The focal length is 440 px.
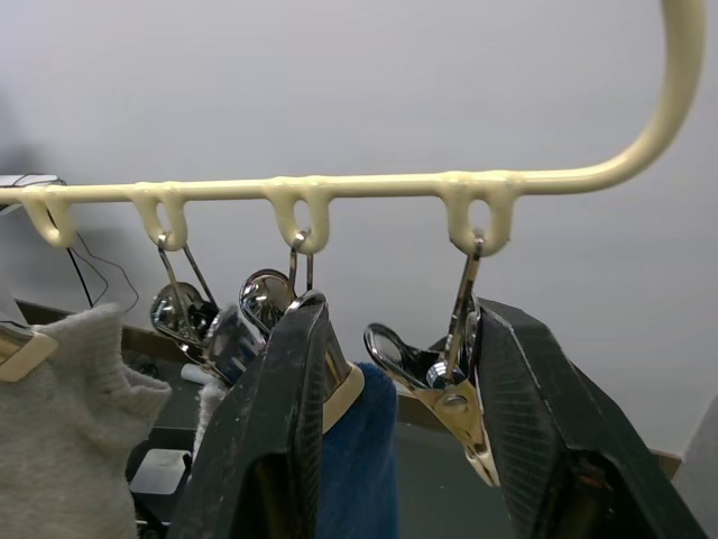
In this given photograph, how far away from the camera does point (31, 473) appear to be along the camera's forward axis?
0.190m

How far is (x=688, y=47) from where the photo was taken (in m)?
0.079

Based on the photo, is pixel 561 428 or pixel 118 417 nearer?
pixel 561 428

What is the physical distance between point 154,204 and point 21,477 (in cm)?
14.8

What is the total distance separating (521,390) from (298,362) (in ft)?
0.122

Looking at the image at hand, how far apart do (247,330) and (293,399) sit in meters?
0.057

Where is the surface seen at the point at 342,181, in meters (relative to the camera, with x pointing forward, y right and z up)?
(0.121, -0.005, 0.023)

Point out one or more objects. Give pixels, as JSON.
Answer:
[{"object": "bare end clip", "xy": [449, 375]}]

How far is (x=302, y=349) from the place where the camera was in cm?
7.7

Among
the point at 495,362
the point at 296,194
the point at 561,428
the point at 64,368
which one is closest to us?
the point at 561,428

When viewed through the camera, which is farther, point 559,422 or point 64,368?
point 64,368

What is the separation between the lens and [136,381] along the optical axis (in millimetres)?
228

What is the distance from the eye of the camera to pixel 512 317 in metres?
0.085

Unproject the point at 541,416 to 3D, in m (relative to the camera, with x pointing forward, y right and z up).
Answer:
(0.065, 0.027, -0.022)

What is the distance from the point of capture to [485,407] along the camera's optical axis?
8.9cm

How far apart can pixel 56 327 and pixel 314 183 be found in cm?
14.9

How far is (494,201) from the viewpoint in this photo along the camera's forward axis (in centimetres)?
10.2

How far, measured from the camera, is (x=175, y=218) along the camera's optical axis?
13.4 cm
